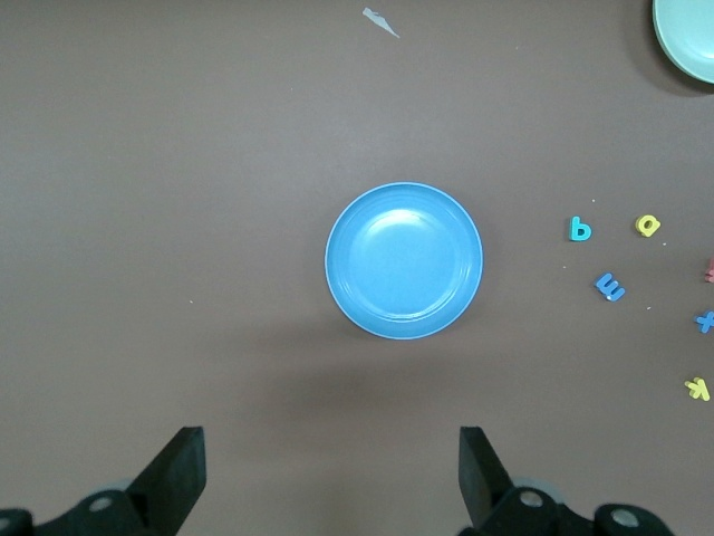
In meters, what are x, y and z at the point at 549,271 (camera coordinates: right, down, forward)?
(0.249, -0.001, 0.568)

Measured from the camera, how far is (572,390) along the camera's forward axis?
0.588 m

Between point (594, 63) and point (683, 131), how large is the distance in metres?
0.146

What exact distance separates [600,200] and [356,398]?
0.414 meters

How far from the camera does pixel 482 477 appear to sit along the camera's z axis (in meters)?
0.120

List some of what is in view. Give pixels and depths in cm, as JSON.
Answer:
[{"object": "blue plate", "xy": [403, 260], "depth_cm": 55.7}]

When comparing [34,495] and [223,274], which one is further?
[34,495]

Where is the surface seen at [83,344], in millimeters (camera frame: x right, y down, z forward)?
(-372, 96, 575)

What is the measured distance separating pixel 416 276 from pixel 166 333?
340mm

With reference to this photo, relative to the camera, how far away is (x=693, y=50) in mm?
524

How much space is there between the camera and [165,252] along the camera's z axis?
22.08 inches

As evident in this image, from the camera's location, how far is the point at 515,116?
1.783 ft

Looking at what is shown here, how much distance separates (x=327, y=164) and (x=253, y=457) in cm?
40.9

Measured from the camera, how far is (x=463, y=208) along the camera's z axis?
55.7cm

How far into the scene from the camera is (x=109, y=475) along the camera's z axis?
23.55 inches

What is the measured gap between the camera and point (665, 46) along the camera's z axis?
515 millimetres

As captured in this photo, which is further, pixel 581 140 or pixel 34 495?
pixel 34 495

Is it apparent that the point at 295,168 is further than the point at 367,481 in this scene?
No
